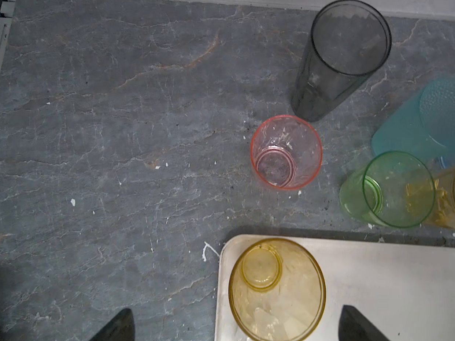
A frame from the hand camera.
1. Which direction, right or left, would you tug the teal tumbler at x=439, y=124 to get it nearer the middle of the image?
left
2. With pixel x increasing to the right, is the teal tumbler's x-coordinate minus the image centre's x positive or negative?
positive
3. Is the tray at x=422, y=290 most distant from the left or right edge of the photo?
left
